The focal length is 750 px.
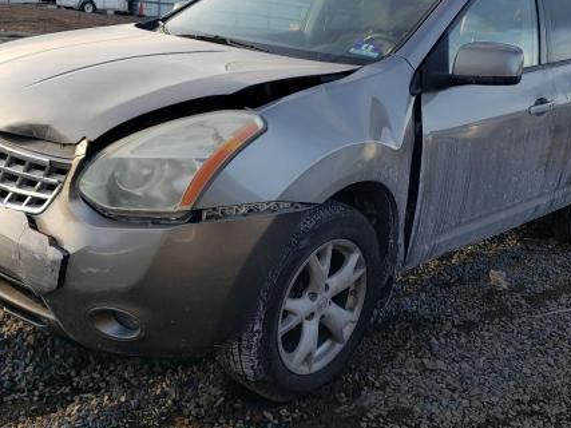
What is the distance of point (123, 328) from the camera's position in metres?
2.45

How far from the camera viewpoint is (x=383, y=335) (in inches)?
140

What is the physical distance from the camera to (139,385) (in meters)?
2.90

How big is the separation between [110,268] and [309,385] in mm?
985

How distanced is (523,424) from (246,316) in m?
1.25

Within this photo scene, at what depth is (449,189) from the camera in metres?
3.37

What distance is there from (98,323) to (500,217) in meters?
2.29

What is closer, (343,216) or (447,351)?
(343,216)

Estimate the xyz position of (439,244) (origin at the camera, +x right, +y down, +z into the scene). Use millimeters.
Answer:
(717, 140, 3489)

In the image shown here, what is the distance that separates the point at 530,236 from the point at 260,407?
10.6ft

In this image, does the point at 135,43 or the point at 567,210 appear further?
the point at 567,210

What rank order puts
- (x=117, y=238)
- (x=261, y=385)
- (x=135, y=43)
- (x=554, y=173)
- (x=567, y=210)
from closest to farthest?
(x=117, y=238) < (x=261, y=385) < (x=135, y=43) < (x=554, y=173) < (x=567, y=210)

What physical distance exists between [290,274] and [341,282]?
0.35 m

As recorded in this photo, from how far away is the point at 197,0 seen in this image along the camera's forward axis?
169 inches

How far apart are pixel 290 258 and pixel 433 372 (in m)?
1.08

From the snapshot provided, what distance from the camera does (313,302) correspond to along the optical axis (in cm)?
279

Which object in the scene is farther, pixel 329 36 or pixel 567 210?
pixel 567 210

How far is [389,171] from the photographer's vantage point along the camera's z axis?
2.92 meters

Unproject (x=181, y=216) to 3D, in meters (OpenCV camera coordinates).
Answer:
(-0.32, 0.01, 2.31)

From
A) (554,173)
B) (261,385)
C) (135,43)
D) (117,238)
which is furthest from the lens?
(554,173)

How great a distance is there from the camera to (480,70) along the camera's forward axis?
10.3ft

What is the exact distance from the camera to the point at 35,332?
3.11m

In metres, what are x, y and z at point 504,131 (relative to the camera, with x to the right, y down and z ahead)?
(1.06, -0.40, 3.60)
